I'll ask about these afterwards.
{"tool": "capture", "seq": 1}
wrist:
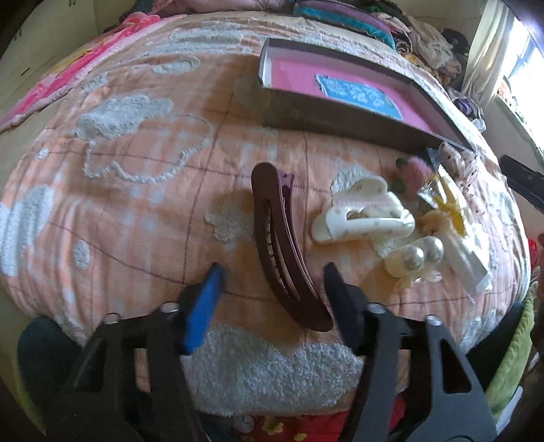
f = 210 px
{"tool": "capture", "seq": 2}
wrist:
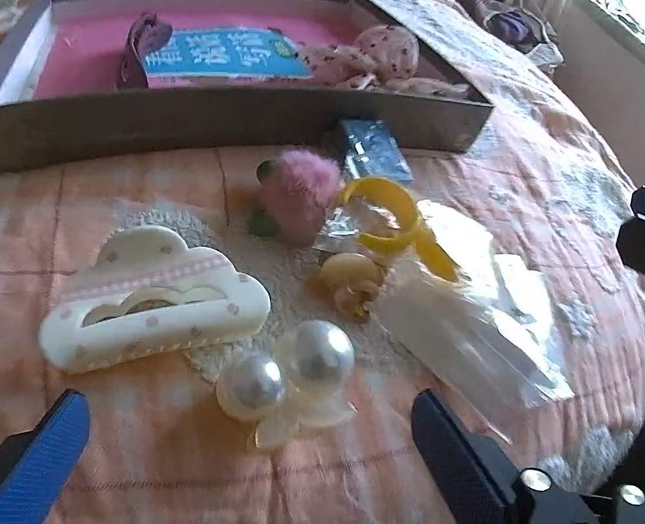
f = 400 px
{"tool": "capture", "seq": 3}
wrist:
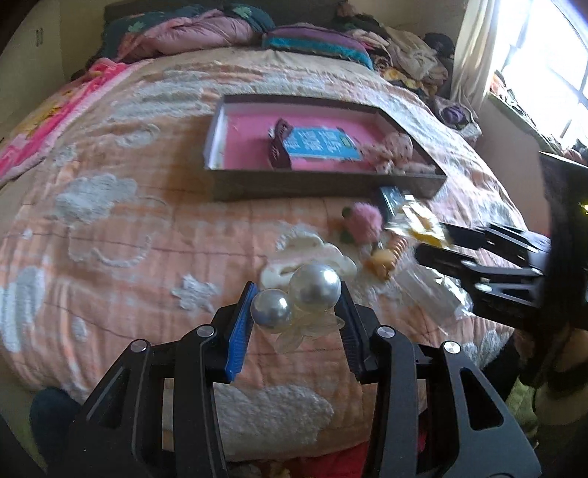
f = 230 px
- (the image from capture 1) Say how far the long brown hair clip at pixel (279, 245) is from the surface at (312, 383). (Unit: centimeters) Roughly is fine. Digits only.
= 10
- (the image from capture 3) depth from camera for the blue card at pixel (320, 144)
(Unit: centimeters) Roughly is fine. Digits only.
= 30
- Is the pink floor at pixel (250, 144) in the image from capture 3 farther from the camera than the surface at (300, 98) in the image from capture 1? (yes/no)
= Yes
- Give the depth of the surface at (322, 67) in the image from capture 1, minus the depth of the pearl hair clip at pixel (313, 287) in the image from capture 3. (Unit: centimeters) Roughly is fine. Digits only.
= 18
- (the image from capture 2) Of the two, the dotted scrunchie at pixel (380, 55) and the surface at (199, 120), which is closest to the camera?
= surface at (199, 120)
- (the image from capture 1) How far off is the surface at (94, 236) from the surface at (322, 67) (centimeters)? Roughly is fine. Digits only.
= 38
